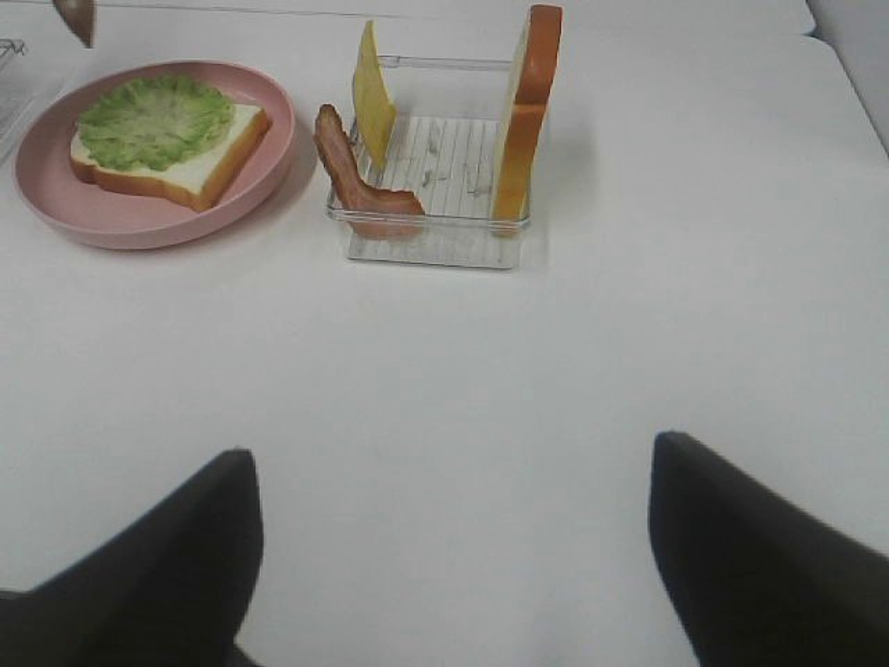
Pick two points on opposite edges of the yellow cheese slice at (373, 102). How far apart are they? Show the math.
True span ≈ 9.0 cm
Endpoints: (361, 39), (385, 159)
Apparent span = √((385 − 361)² + (159 − 39)²) = 122 px
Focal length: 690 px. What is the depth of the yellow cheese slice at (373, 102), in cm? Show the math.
Depth = focal length × true span / apparent span = 690 × 9.0 / 122 = 50.9 cm
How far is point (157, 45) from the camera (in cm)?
66.3
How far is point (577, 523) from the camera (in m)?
0.360
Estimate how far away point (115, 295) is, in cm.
46.6
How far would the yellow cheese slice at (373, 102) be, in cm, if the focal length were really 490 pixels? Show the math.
Depth = focal length × true span / apparent span = 490 × 9.0 / 122 = 36.1 cm
